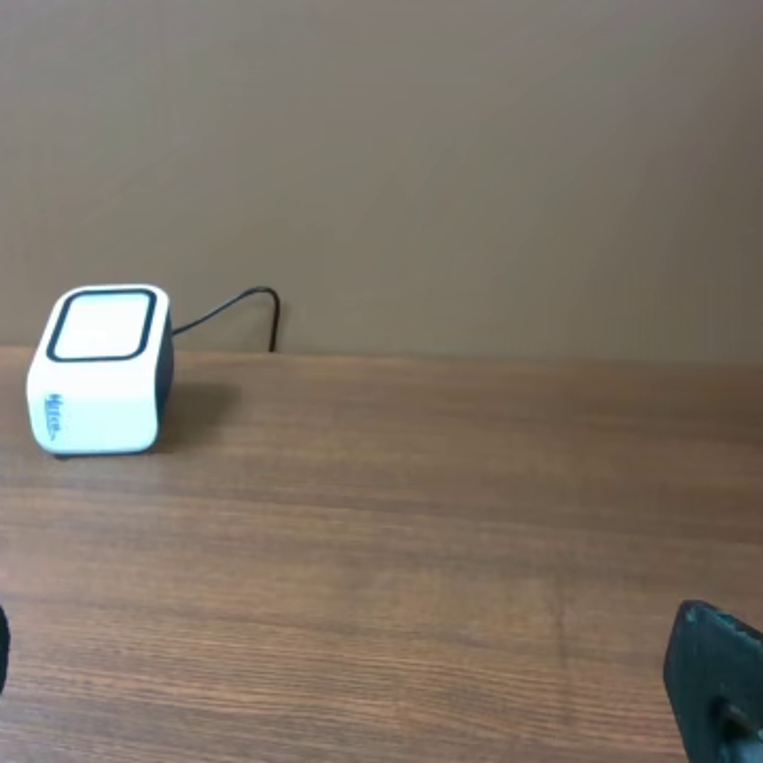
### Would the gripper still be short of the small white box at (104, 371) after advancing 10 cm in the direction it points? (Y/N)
Y

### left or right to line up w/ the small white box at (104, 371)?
For the small white box at (104, 371), it's left.

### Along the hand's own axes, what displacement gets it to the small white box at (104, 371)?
Move the gripper 16.2 cm left, 12.0 cm down and 35.8 cm forward.

